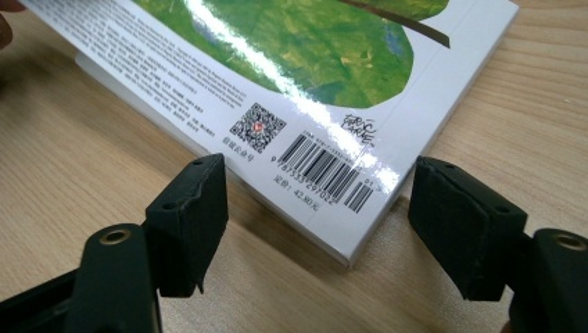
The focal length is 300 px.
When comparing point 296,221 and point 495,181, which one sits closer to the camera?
point 296,221

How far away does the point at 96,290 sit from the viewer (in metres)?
0.049

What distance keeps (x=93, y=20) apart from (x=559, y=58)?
0.641ft

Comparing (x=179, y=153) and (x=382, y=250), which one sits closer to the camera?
(x=382, y=250)

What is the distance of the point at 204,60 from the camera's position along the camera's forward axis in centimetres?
10.8

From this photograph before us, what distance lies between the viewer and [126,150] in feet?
0.450

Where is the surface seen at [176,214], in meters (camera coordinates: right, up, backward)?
(-0.024, -0.010, -0.061)

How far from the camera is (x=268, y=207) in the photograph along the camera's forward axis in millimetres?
107

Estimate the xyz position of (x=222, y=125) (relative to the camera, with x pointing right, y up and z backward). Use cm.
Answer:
(-2.3, 1.3, -9.9)

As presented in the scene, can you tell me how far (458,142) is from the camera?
11.6cm

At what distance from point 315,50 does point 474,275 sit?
8.2 centimetres

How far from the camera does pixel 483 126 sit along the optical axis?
117mm

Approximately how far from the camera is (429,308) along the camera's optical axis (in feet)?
0.297

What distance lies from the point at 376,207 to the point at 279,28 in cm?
7.3

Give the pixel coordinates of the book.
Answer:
(312, 63)

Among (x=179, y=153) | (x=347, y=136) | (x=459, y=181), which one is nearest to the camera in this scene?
(x=459, y=181)

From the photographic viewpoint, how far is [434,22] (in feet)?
0.392

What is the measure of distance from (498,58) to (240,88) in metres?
0.115
